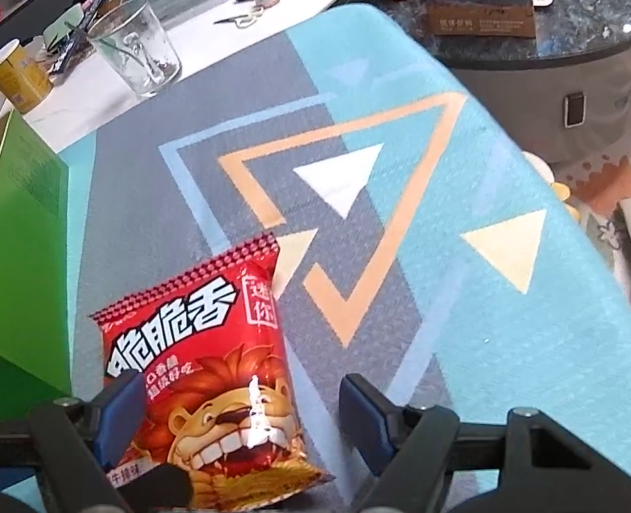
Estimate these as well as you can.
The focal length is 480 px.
Looking at the surface at column 434, row 472 and the surface at column 220, row 213, the camera sits closer to the surface at column 434, row 472.
Looking at the surface at column 589, row 276 and the open green box @ column 12, row 257, the camera sits closer to the surface at column 589, row 276.
Looking at the surface at column 162, row 272 and the surface at column 533, row 273, the camera sits closer to the surface at column 533, row 273.
Looking at the surface at column 453, row 144 and the surface at column 591, row 435, the camera sits closer to the surface at column 591, row 435.
The distance separating the open green box @ column 12, row 257 and the surface at column 589, row 276 is roughly 10.3 inches.
Going straight from the surface at column 453, row 144 to the surface at column 591, row 435 covers 5.5 inches.
